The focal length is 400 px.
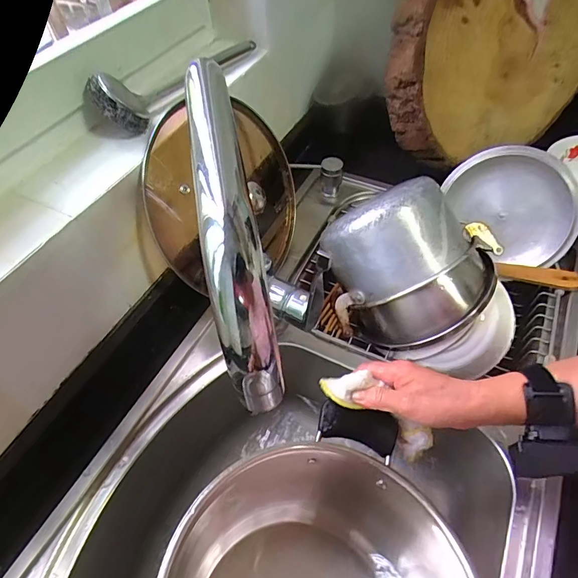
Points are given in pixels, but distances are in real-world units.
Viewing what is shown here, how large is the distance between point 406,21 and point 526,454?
51.7 centimetres

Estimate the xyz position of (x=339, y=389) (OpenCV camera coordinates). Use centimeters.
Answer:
(5.2, 10.4, 41.7)

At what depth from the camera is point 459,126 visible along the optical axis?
1.907ft

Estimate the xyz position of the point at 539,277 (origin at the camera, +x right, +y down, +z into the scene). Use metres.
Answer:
(0.346, -0.016, 0.555)

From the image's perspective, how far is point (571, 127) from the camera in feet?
2.284

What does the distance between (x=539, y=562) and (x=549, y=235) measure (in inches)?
15.87

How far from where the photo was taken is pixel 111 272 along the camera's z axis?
1.455 ft

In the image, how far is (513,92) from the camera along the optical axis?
1.861 ft

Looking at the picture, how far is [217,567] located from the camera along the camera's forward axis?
40.4cm

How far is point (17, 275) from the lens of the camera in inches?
13.67

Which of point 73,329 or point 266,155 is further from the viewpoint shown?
point 266,155

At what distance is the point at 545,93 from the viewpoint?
0.601 metres

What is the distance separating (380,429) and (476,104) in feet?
1.461

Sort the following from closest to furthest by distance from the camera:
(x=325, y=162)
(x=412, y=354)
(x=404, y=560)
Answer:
(x=404, y=560) → (x=412, y=354) → (x=325, y=162)

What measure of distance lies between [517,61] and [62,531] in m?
0.775

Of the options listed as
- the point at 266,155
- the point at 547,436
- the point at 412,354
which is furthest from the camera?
the point at 266,155

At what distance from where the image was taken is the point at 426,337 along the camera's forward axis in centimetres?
49.6

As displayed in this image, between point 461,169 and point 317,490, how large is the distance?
18.62 inches

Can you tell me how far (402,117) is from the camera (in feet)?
1.872

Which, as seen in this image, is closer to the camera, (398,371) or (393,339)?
(398,371)

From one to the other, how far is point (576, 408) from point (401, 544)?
215 mm

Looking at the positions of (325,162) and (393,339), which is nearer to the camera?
(393,339)

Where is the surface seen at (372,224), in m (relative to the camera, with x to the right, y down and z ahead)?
(0.097, -0.075, 0.469)
